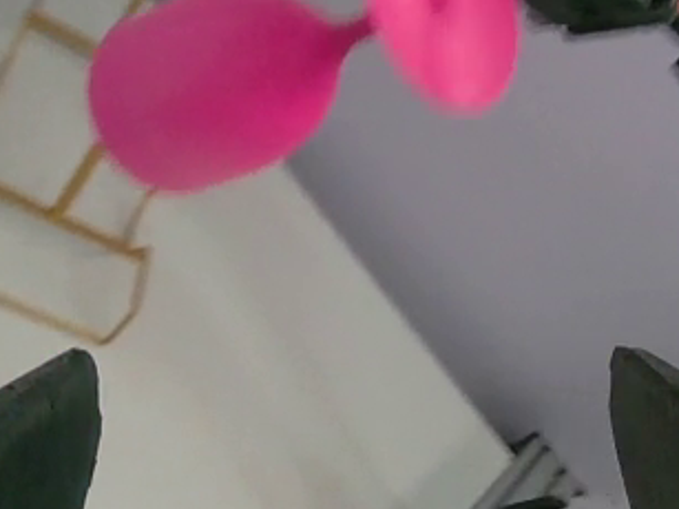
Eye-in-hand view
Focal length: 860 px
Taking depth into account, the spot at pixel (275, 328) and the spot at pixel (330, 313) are 0.083 m apart.
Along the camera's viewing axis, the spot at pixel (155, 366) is 0.673 m out.
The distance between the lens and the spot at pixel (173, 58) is 0.325 m.
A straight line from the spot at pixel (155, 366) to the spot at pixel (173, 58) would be 0.391 m long.
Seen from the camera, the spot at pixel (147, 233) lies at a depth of 0.760 m.
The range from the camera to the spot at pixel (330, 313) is 0.856 m.
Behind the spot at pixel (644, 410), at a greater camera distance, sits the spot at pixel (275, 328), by 0.660 m.
